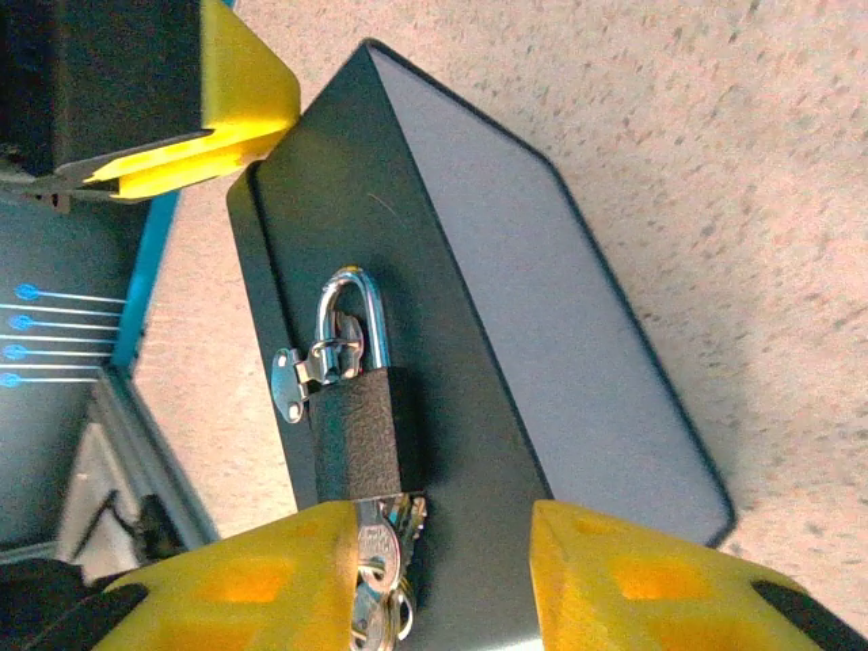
left/right distance from the fingertips to the padlock
Measure in metres.
left: 0.018
What's the forward offset of the padlock from the fingertips along the tool axis in metres? Number only.
0.033
